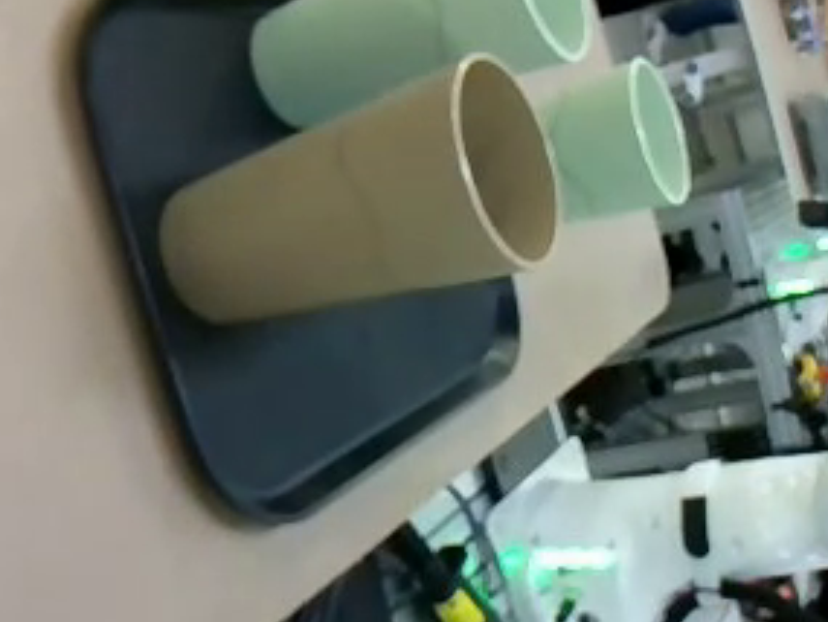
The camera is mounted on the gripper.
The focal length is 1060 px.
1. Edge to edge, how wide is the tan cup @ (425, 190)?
7.2 centimetres.
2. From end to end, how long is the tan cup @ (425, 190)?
17.1 centimetres.
